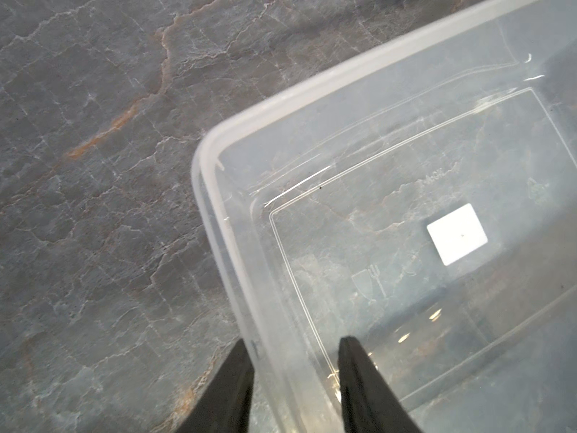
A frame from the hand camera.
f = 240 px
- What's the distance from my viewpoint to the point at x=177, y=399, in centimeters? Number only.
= 15.4
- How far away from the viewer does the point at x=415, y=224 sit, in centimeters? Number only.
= 17.9
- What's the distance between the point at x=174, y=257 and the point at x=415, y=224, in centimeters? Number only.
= 17.1
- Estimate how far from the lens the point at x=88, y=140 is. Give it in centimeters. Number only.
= 16.5
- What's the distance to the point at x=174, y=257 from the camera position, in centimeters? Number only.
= 16.3
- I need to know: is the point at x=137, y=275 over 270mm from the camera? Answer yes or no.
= No.
